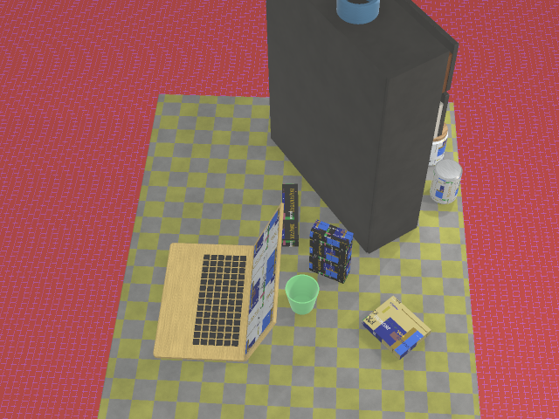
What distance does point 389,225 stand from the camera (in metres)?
2.261

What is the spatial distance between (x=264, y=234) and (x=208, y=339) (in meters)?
0.300

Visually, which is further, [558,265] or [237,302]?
[558,265]

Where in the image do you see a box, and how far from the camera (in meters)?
[330,250], 2.165 meters

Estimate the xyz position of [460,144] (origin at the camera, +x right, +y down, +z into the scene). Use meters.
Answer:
(0.760, -0.273, 3.702)

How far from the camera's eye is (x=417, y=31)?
188.4cm

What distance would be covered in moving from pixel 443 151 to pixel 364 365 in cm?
67.9

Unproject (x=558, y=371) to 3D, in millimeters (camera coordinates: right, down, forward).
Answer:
(971, 564, 3073)

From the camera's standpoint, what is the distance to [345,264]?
7.159 ft

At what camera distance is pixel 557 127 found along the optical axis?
3749mm

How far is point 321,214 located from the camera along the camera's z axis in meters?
2.388

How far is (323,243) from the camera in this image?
7.064 feet

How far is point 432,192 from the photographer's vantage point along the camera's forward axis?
2389 mm

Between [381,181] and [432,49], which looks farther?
[381,181]

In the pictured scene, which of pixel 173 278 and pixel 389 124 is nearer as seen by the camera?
pixel 389 124

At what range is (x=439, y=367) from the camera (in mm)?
2111

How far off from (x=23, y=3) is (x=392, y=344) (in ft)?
9.686

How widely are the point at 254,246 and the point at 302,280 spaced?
184 millimetres
